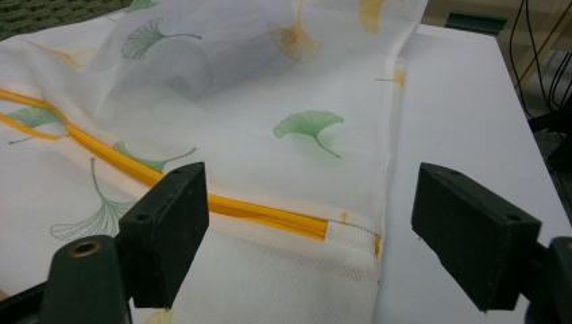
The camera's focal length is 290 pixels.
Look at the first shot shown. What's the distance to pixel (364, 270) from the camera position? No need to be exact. Around 14 centimeters.
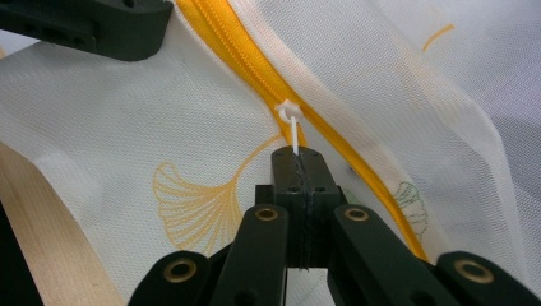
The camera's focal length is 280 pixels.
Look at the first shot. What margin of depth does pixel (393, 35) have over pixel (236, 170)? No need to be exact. That's about 16 centimeters.
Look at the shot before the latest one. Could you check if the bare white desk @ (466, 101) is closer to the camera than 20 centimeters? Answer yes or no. no
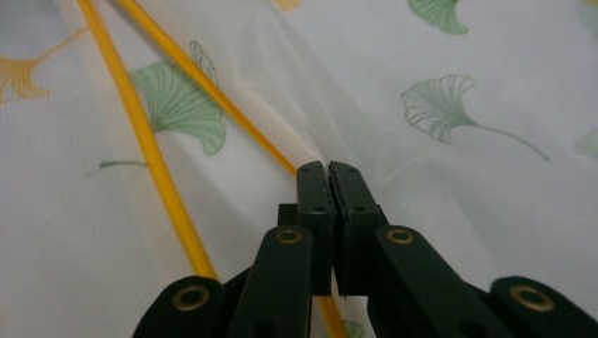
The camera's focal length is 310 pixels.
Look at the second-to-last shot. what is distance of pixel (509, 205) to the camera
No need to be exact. About 10 centimeters.
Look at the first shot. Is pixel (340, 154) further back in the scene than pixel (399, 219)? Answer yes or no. yes
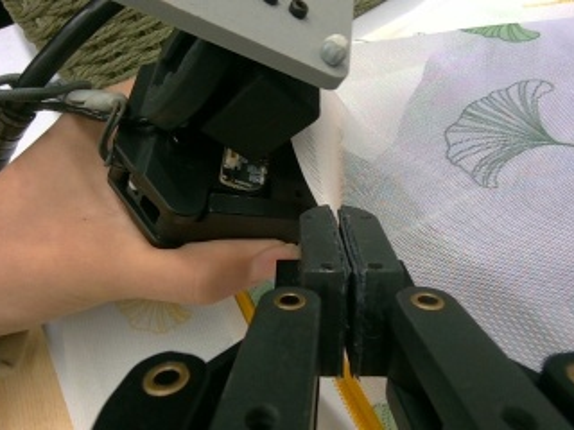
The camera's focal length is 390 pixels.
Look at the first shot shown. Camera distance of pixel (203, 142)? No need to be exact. Pixel (203, 142) sits about 21 centimeters away.
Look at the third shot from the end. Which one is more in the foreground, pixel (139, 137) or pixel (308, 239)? The closer one is pixel (308, 239).
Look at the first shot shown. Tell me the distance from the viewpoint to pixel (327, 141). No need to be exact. 22 centimeters.
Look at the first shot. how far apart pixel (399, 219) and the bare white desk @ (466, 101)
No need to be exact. About 17 centimeters, straight-line.
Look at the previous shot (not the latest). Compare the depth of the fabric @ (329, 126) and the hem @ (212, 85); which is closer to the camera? Looks like the fabric.
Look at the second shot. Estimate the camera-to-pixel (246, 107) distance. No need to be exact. About 11 centimeters from the camera.
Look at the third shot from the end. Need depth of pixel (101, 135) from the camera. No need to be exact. Approximately 12 centimeters.
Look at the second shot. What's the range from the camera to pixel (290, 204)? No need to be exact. The camera is 7 centimeters from pixel (290, 204).
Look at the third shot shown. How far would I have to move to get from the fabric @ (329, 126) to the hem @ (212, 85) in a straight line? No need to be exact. Approximately 6 centimeters.
